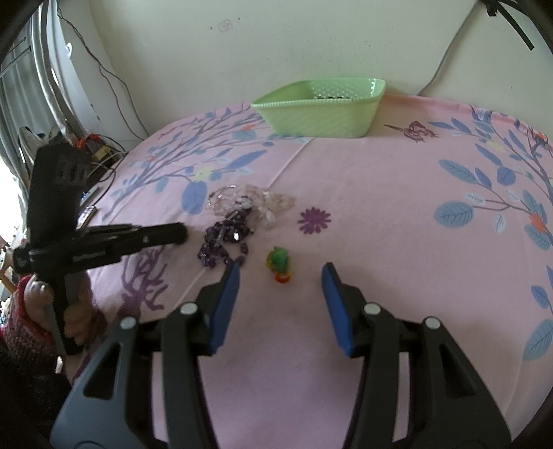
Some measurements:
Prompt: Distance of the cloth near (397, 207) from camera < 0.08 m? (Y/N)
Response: N.

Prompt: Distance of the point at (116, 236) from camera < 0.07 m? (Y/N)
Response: N.

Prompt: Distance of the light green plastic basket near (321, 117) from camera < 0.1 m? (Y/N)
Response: N.

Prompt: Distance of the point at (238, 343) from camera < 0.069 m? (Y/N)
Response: N.

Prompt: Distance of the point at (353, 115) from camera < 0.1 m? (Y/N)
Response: N.

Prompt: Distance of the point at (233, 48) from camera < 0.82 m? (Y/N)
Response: Y.

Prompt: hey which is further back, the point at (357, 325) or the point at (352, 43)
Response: point at (352, 43)

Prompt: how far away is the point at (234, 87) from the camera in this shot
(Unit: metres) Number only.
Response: 0.424

